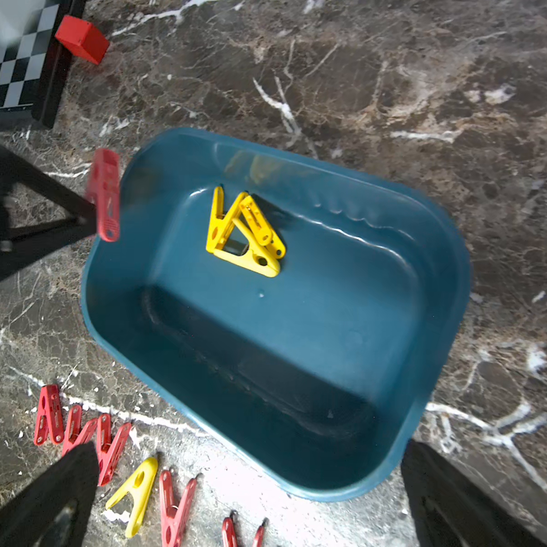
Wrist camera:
Query: Would at least one of these be false in the camera view: 'the yellow clothespin at 137,485 is left of the gripper', 'the gripper is right of the yellow clothespin at 137,485'?
Result: No
Query: Is the yellow clothespin at 137,485 neither left of the centre nor in the exact middle of the photo?
Result: No
Query: In the camera view, which side of the red clothespin at 173,515, left or right, faces toward the gripper?
Result: Right
Query: Of the gripper's left or right sides in the wrist camera view, which one lacks the red clothespin at 173,515?
Result: Right
